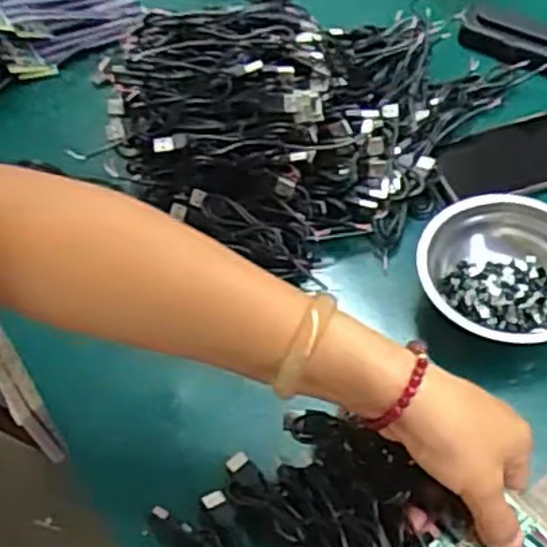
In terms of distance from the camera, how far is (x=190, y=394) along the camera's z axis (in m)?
0.53

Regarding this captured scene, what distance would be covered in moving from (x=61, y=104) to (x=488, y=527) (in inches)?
20.67

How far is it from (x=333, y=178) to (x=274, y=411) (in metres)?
0.19

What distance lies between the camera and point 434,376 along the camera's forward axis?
39.5cm

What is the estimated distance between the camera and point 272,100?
562 millimetres

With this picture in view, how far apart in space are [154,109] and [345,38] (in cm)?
22.7

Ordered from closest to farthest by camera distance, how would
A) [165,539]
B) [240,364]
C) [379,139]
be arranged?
[240,364]
[165,539]
[379,139]

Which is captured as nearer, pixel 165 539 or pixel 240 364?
pixel 240 364

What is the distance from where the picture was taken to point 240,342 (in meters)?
0.41

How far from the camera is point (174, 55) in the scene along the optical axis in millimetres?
606

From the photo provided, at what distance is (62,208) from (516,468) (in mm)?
274

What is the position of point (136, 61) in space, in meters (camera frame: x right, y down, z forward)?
(-0.097, -0.154, 0.606)

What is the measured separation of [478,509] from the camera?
0.40m

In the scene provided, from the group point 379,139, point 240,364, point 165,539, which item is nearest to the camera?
point 240,364

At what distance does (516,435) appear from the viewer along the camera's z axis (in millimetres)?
406

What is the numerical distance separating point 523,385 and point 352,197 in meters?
0.19

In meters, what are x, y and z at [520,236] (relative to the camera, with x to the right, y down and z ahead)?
(0.186, -0.028, 0.571)

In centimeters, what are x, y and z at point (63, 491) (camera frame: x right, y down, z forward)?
(-31.4, 33.5, 123.2)

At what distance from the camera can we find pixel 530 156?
0.65m

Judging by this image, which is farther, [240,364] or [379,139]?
[379,139]

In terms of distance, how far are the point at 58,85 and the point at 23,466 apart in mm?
712

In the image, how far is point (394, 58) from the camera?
27.50 inches
